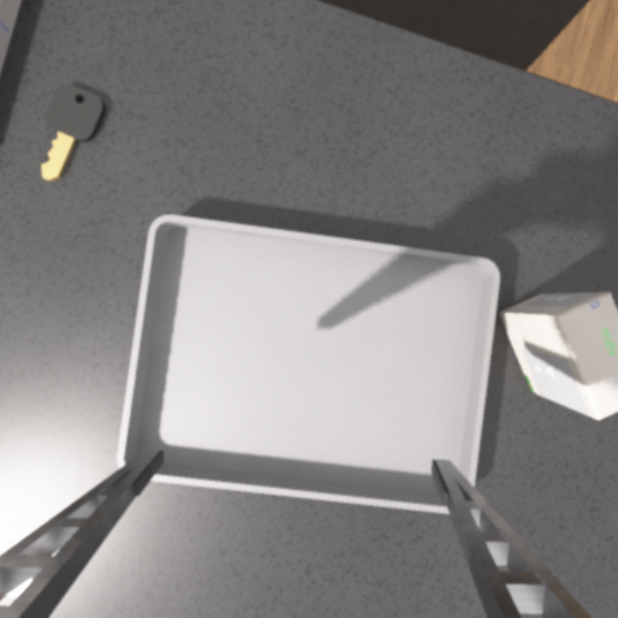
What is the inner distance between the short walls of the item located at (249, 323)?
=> 14 centimetres
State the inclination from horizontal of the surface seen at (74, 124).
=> 0°
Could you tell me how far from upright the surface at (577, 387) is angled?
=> 0°
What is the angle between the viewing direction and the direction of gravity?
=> 1°
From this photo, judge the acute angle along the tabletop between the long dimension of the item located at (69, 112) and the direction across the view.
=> 68°
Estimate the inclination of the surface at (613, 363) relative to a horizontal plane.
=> 0°
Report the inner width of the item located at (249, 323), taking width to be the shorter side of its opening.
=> 10 centimetres
